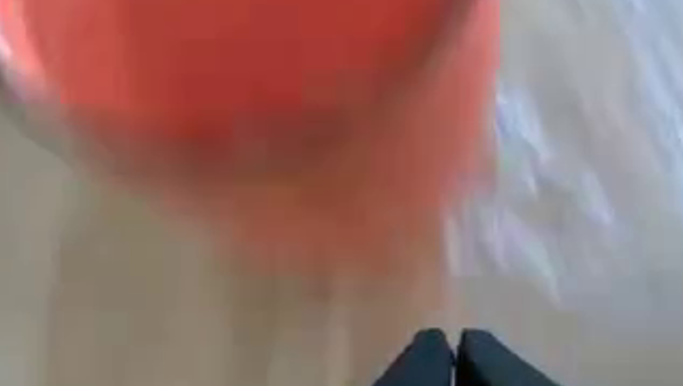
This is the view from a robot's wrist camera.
The range from the camera to pixel (552, 229) is 171 mm.
The range from the camera to pixel (479, 264) is 173 mm.
The segment joining pixel (597, 91) and pixel (552, 229) has a length of 39 mm.
The distance between the lens and pixel (660, 270) is 162 mm.
Measured point to point, pixel (281, 311) and pixel (679, 311) are 99 mm apart.
Pixel (679, 311) appears at a camera distance of 158 mm.
Looking through the camera, pixel (597, 91) is about 179 mm away.
